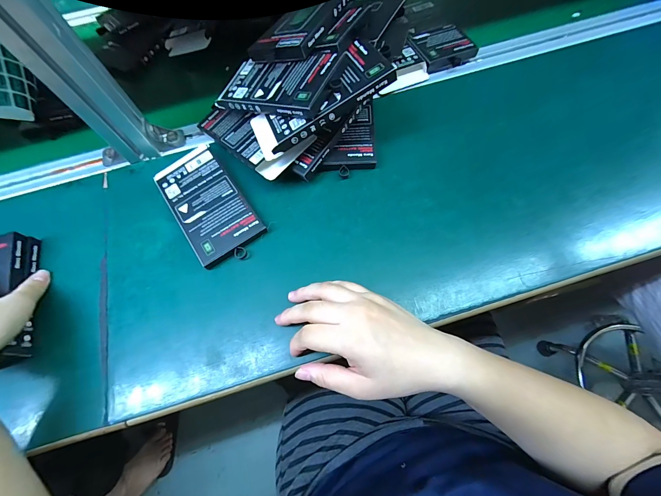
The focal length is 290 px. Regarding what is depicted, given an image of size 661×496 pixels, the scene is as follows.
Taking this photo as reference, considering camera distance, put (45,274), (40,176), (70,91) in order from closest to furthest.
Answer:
1. (70,91)
2. (45,274)
3. (40,176)

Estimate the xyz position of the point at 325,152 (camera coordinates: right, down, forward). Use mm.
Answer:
(-6, -110, 332)

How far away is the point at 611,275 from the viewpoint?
1.820 feet

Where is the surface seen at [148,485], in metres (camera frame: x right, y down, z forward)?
(-0.498, 0.649, 0.790)

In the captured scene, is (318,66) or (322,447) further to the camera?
(322,447)

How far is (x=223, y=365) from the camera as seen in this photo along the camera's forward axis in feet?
0.908

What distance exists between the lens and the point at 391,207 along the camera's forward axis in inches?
12.95

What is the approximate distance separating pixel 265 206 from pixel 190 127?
172 mm

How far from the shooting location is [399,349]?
0.228 m

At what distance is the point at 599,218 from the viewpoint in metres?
0.314

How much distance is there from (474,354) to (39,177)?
1.822 feet

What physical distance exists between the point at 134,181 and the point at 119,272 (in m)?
0.121

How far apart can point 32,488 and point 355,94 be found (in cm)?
43.6

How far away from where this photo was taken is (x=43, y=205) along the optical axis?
0.370 metres

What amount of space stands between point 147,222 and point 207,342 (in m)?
0.164

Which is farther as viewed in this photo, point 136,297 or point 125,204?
point 125,204

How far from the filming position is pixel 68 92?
28.1 centimetres

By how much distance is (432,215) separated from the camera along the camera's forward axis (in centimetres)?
32.3

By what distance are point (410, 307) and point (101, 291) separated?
327 mm

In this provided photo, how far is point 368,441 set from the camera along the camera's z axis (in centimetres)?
37.8

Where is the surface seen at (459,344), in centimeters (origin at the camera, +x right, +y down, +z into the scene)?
(11.4, 8.4, 25.3)

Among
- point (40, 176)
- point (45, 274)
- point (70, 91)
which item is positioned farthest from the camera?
point (40, 176)
